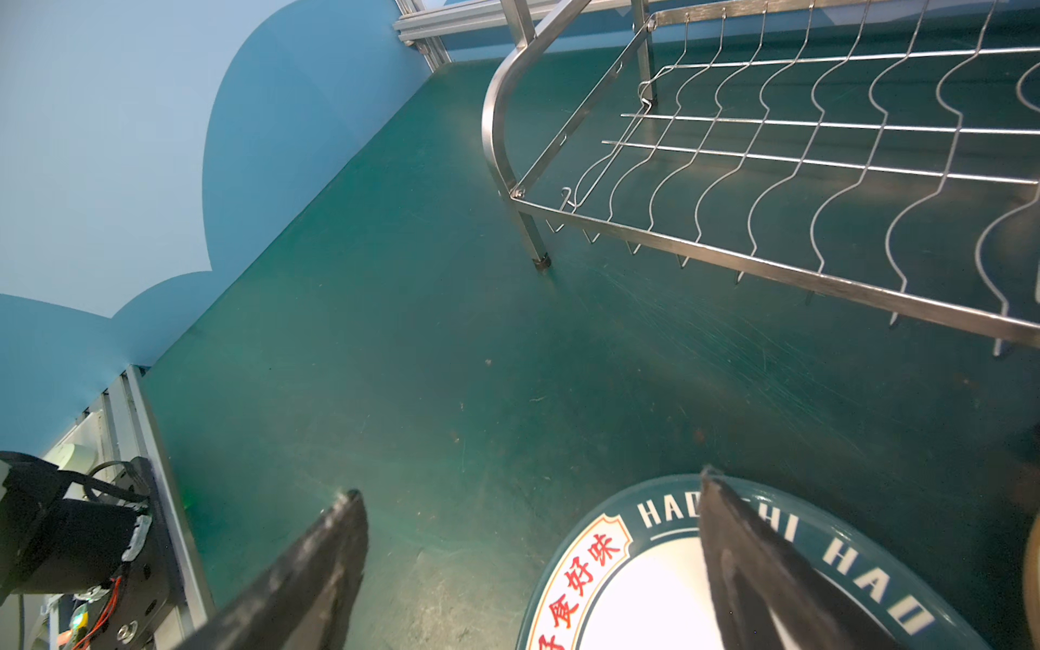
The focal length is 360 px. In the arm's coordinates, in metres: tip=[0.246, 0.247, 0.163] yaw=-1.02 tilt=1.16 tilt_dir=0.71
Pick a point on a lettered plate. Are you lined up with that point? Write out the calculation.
Lettered plate: at (623, 592)
Spot straight below the gripper: (615, 570)
Gap right in the picture ~ 0.001 m
Gap up in the picture ~ -0.009 m
Picture right, in the arm's axes = (cos(yaw), sin(yaw)) = (cos(-1.02), sin(-1.02)) = (0.523, -0.852)
Picture up, in the arm's axes = (-sin(yaw), cos(yaw)) = (0.852, 0.523)
Move = gap right * picture right + gap up * picture up = 0.001 * (0.523, -0.852) + (-0.009) * (0.852, 0.523) = (-0.007, -0.006) m
New position = tip + move = (0.246, 0.247) + (-0.007, -0.006) = (0.239, 0.241) m
Distance to move = sqrt((-0.007)**2 + (-0.006)**2) = 0.009 m
Lined up (within 0.02 m)? 0.009 < 0.02, so yes
